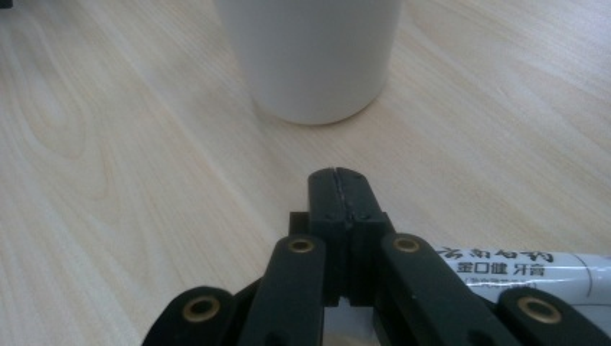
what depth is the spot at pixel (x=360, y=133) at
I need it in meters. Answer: approximately 0.143 meters
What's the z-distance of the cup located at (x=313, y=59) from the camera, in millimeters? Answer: approximately 108 millimeters
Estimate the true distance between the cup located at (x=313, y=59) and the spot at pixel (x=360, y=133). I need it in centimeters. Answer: approximately 4.7 centimeters
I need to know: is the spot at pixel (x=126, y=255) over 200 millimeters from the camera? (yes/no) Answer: no
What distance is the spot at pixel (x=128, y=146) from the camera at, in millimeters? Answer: approximately 156 millimeters
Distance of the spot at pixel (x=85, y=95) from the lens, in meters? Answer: approximately 0.174 meters
